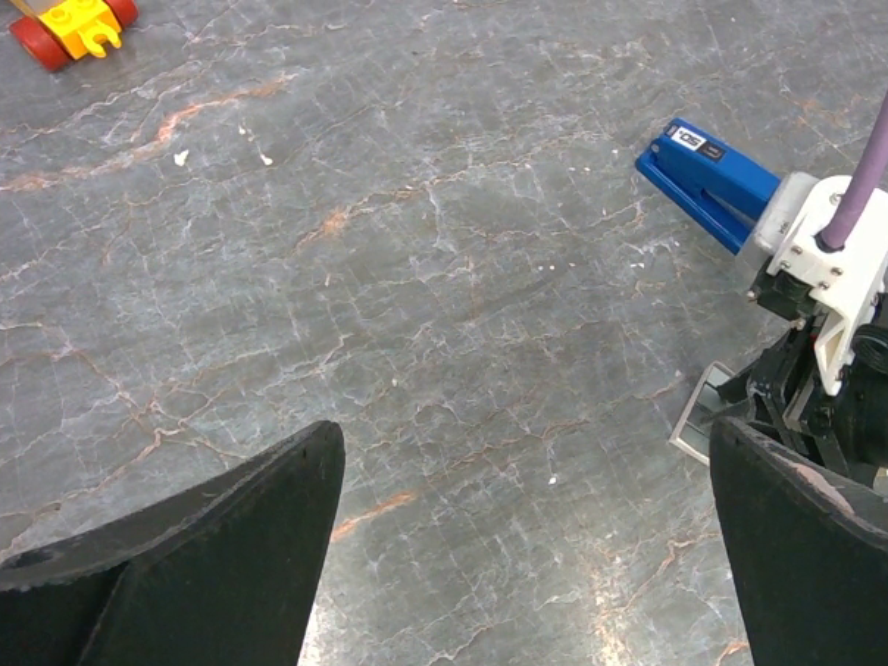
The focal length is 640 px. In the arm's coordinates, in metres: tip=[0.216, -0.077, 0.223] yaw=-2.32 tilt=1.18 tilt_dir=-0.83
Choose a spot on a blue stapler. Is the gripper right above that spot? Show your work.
Blue stapler: at (715, 183)
Going straight down, the gripper lands at: (451, 499)
Error right in the image ≈ 0.160 m
Error up in the image ≈ 0.195 m
Image right, in the arm's axes = (cos(yaw), sin(yaw)) = (cos(-2.32), sin(-2.32)) = (-0.681, -0.732)
Image up, in the arm's axes = (-sin(yaw), cos(yaw)) = (0.732, -0.681)
Move = error right × image right + error up × image up = 0.160 × (-0.681, -0.732) + 0.195 × (0.732, -0.681) = (0.034, -0.250) m
New position = tip + move = (0.216, -0.077) + (0.034, -0.250) = (0.250, -0.327) m
Distance to move = √(0.034² + (-0.250)²) = 0.252 m
Lined up (within 0.02 m)? 0.252 ≥ 0.02, so no
